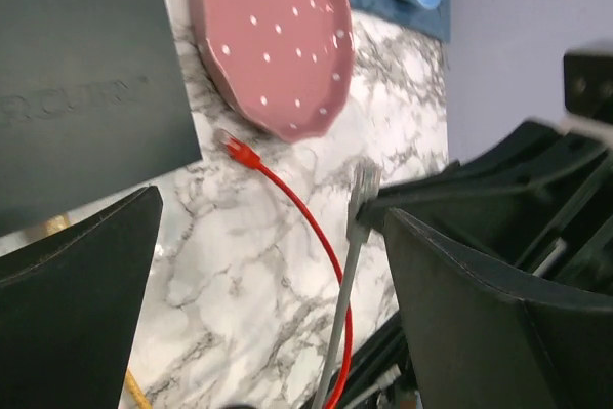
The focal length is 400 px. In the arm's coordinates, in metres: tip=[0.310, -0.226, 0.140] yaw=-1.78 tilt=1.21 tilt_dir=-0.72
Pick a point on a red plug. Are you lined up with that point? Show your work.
Red plug: pixel (238, 150)
Spot straight below the gripper: (106, 212)
Offset right in the picture ≈ 0.097 m
Offset up in the picture ≈ 0.043 m
Picture right, in the arm's axes = (cos(yaw), sin(yaw)) = (cos(-1.78), sin(-1.78)) = (-0.208, -0.978)
Picture up, in the arm's axes = (-sin(yaw), cos(yaw)) = (0.978, -0.208)
Move = offset right × picture right + offset up × picture up = 0.097 × (-0.208, -0.978) + 0.043 × (0.978, -0.208) = (0.022, -0.104) m
Target = tip + move = (0.310, -0.226) + (0.022, -0.104) = (0.332, -0.330) m
Distance to move = √(0.022² + (-0.104)²) = 0.106 m
Lined up (within 0.02 m)? 0.106 ≥ 0.02, so no
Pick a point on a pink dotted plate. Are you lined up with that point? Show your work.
Pink dotted plate: pixel (270, 9)
Spot straight below the gripper: (106, 212)
Offset right in the picture ≈ 0.123 m
Offset up in the picture ≈ 0.159 m
Picture right, in the arm's axes = (cos(yaw), sin(yaw)) = (cos(-1.78), sin(-1.78)) = (-0.208, -0.978)
Picture up, in the arm's axes = (-sin(yaw), cos(yaw)) = (0.978, -0.208)
Move = offset right × picture right + offset up × picture up = 0.123 × (-0.208, -0.978) + 0.159 × (0.978, -0.208) = (0.130, -0.153) m
Target = tip + move = (0.310, -0.226) + (0.130, -0.153) = (0.440, -0.379) m
Distance to move = √(0.130² + (-0.153)²) = 0.201 m
Lined up (within 0.02 m)? 0.201 ≥ 0.02, so no
